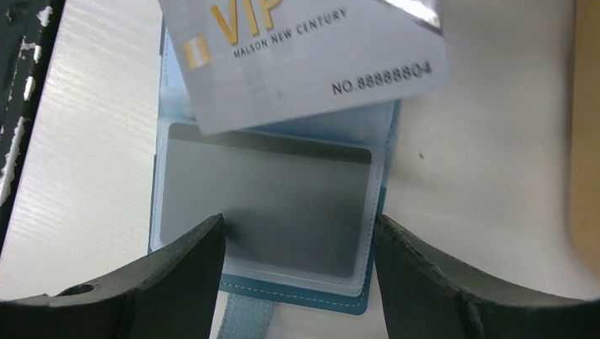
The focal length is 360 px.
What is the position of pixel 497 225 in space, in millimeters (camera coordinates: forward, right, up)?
(150, 83, -24)

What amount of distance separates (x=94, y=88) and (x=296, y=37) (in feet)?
0.397

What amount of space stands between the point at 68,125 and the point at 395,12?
0.161 m

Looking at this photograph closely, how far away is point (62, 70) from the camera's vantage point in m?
0.168

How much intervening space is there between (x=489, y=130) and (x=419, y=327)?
0.304 feet

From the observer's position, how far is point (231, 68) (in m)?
0.107

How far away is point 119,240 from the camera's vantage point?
17.3 centimetres

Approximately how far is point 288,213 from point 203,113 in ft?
0.177

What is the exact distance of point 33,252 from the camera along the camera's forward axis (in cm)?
18.0

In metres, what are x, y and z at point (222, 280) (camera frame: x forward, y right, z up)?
(0.158, -0.034, -0.049)

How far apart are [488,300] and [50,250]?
0.197 meters

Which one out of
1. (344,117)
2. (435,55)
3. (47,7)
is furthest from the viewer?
(47,7)

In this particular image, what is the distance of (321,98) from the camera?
93mm

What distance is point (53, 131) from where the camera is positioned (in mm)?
172

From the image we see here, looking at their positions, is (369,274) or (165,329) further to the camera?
(369,274)

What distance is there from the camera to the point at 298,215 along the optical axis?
14.9 centimetres

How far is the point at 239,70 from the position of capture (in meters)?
0.106

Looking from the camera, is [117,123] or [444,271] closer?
[444,271]

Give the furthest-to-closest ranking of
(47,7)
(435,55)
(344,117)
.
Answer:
(47,7) → (344,117) → (435,55)

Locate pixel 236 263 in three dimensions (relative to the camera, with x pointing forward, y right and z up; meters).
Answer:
(0.155, -0.027, -0.041)

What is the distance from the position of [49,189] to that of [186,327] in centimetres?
12.5

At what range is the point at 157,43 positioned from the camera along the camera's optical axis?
6.34 inches
